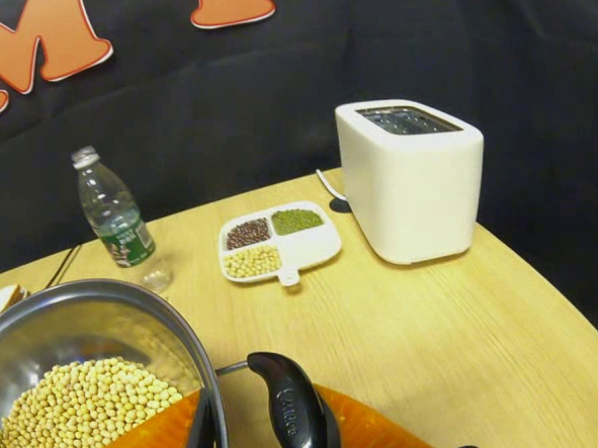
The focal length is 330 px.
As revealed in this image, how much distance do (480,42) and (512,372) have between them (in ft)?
2.419

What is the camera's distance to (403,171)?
0.290m

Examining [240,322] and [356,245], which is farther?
[356,245]

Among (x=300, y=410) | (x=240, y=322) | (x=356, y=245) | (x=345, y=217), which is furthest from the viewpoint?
(x=345, y=217)

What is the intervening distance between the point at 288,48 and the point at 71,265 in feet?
2.057

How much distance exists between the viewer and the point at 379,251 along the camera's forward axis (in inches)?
14.45

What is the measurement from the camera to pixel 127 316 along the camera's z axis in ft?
0.610

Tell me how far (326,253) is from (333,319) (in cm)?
10.3

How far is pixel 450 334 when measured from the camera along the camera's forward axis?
10.79 inches

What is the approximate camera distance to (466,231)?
335 mm

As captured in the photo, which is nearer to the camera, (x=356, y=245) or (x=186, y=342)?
(x=186, y=342)

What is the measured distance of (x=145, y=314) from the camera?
0.176 metres

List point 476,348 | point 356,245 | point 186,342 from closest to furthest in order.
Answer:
point 186,342, point 476,348, point 356,245

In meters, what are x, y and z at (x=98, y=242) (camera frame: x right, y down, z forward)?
(-0.392, 0.035, 0.555)

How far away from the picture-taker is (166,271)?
41.1 cm

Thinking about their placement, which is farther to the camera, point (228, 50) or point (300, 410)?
point (228, 50)

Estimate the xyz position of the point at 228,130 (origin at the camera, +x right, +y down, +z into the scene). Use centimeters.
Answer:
(-13.4, -21.0, 60.9)

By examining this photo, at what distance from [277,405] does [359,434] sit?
1.37 inches

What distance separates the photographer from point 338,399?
11.5cm

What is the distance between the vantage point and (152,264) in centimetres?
38.5

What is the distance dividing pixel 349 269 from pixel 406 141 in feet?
0.602

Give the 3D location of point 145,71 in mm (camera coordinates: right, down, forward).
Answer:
(-270, -331, 495)

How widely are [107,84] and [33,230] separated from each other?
16.25 inches
